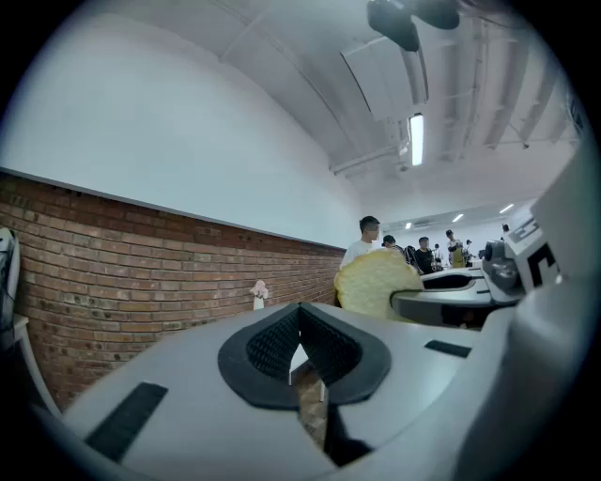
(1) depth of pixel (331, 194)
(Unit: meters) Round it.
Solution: 2.17 meters
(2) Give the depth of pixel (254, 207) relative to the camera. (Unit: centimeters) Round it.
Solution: 96 centimeters
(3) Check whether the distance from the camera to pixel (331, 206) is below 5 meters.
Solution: yes
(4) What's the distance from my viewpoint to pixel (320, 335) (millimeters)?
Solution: 80 millimeters
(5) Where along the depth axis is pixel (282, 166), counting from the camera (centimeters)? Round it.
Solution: 126 centimeters
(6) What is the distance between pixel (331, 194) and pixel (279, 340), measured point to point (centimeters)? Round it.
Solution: 229 centimeters
